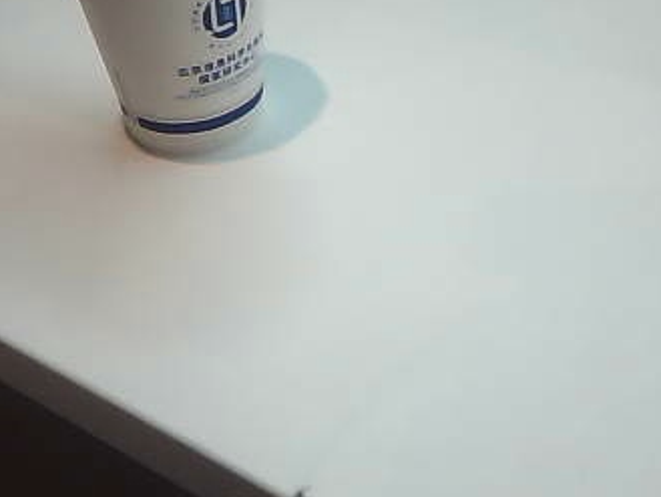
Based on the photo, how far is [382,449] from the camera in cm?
24.3

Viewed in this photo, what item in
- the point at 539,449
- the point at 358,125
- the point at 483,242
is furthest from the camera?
the point at 358,125

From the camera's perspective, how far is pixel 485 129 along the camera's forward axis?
34.3 cm

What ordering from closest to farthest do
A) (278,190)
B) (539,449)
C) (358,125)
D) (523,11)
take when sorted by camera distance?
(539,449) → (278,190) → (358,125) → (523,11)

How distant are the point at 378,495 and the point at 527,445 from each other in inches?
1.61

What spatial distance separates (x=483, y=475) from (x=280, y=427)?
55mm

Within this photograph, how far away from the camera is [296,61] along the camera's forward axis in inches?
15.24

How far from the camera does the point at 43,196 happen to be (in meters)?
0.330

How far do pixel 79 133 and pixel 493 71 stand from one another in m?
0.169

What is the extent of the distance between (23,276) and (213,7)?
0.352 feet

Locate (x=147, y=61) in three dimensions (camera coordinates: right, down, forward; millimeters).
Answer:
(-63, -64, 311)

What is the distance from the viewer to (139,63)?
1.025ft

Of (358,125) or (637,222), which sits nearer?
(637,222)

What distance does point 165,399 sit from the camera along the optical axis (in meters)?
0.260

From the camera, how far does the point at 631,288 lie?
278 millimetres

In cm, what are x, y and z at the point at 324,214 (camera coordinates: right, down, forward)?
(-0.2, -1.2, 31.3)

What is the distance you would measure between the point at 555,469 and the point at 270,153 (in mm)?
159

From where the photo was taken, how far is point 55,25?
0.423 m

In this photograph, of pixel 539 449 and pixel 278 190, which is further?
pixel 278 190

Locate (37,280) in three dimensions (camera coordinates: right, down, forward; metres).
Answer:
(-0.094, 0.010, 0.298)

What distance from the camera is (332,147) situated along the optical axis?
340 millimetres

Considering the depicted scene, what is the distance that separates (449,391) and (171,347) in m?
0.082

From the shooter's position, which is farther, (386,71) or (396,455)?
(386,71)
